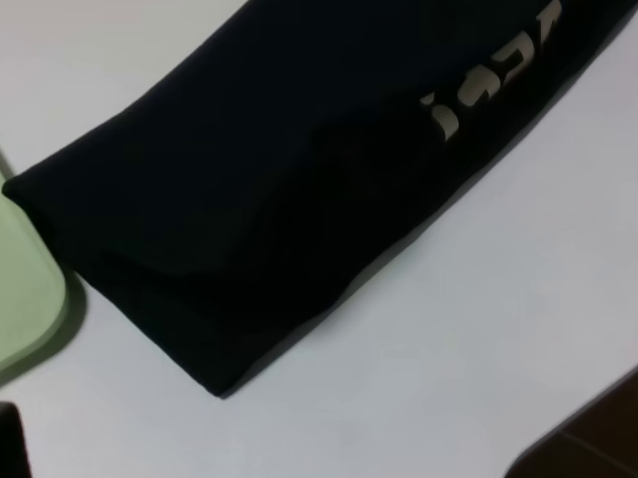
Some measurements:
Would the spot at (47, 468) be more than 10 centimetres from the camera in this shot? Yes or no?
yes
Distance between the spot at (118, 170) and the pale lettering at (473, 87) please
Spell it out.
twenty-one centimetres
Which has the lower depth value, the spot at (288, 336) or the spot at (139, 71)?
the spot at (288, 336)
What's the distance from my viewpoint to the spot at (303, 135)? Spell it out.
forty-two centimetres
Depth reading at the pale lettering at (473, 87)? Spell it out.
forty-four centimetres
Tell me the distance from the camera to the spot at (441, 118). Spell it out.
forty-four centimetres
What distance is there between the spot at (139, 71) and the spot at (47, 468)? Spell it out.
twenty-six centimetres
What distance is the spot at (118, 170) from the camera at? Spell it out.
forty-three centimetres
